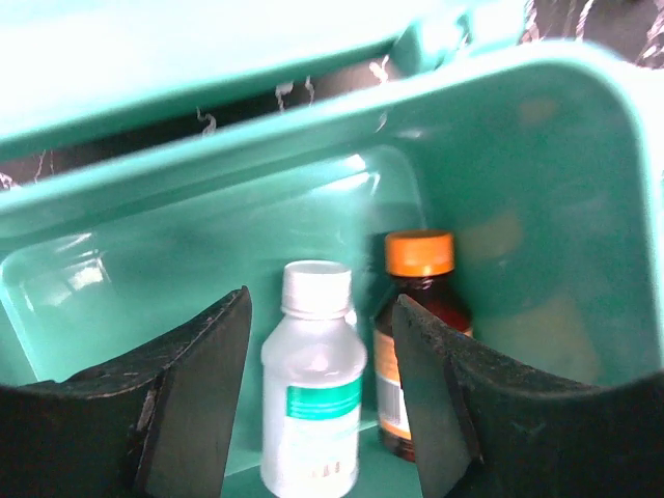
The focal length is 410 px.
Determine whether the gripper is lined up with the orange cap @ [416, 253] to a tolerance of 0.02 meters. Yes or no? no
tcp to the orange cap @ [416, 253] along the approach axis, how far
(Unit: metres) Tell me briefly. Along the tool axis, the orange cap @ [416, 253] sits beyond the tool tip by 0.030 meters.
